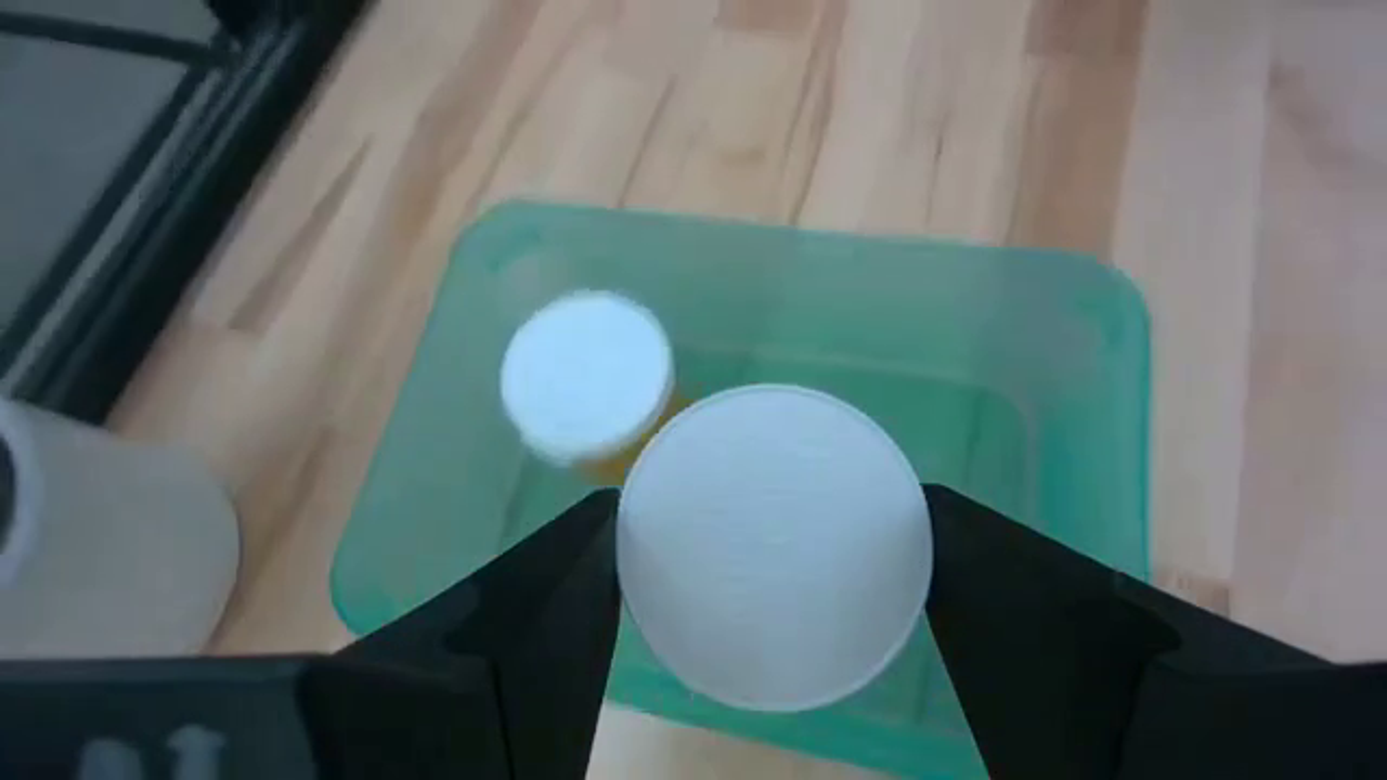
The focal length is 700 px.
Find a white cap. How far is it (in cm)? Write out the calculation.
Pixel: (590, 358)
Opposite edges: (511, 420), (662, 330)
Apparent size = √((662 - 511)² + (420 - 330)²) = 176 px
True size ≈ 4.5 cm
Depth = focal length · true size / apparent size = 700 · 4.5 / 176 = 17.9 cm
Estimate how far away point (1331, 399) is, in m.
0.214
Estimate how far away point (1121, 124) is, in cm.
26.1
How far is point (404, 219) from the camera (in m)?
0.298
